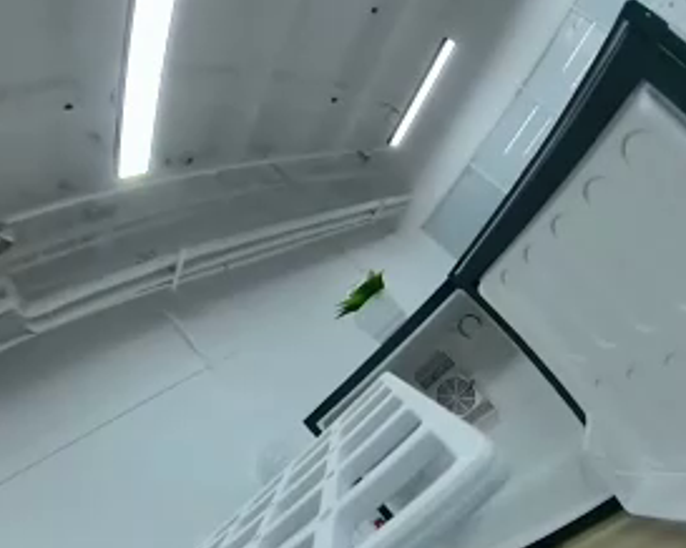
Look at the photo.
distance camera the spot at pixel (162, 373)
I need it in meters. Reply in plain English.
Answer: The spot at pixel (162, 373) appears at a camera distance of 2.486m.
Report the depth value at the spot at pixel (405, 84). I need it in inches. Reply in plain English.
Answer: The range from the camera to the spot at pixel (405, 84) is 200.2in.
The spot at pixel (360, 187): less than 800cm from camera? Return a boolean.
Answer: true
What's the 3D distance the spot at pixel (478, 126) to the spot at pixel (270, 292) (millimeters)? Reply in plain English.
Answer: The distance of the spot at pixel (478, 126) from the spot at pixel (270, 292) is about 3433mm.
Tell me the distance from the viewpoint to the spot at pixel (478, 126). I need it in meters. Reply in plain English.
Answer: The depth of the spot at pixel (478, 126) is 5.041m.
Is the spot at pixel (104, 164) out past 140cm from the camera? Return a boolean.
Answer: true
